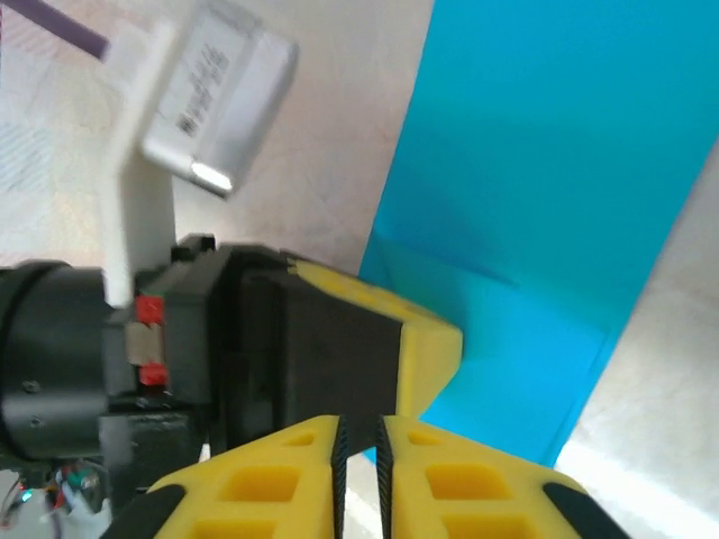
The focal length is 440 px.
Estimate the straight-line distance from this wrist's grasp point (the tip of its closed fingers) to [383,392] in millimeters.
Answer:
34

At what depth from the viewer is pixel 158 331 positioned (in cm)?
9.1

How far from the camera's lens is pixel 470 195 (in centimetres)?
15.4

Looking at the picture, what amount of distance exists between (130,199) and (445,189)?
10.3 cm

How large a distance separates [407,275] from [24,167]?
46.7 centimetres

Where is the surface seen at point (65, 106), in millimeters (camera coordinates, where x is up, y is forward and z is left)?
(141, 373, 246)

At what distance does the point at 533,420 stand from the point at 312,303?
8.5cm

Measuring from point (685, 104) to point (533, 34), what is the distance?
49 millimetres

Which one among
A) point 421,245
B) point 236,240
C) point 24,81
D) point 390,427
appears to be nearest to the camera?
point 390,427

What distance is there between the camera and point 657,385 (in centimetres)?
12.3

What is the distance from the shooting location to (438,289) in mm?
163

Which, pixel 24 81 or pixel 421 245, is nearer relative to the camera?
pixel 421 245

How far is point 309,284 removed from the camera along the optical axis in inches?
4.85

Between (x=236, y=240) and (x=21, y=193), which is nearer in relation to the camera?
(x=236, y=240)

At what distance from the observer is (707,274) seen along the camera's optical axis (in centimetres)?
11.5

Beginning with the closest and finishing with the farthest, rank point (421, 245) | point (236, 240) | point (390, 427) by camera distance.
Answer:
point (390, 427), point (421, 245), point (236, 240)

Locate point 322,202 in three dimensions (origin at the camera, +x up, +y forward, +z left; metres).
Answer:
(0.031, 0.197, 0.014)

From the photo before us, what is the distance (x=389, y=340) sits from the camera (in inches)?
4.88

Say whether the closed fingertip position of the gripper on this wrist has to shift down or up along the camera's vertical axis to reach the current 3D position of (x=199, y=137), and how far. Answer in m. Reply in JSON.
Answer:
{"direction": "up", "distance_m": 0.066}

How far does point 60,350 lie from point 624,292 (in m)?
0.154

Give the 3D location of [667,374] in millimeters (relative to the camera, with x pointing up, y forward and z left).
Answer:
(-29, 121, -87)

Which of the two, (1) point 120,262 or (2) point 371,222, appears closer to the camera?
(1) point 120,262

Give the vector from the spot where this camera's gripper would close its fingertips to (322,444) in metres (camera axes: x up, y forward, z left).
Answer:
(0.005, -0.018, 0.007)

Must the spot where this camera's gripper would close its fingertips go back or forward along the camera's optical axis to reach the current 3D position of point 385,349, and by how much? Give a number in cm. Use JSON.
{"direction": "forward", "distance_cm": 3.1}

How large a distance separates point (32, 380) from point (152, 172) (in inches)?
2.39

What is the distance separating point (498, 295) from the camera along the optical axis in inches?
5.88

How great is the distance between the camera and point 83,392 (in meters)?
0.111
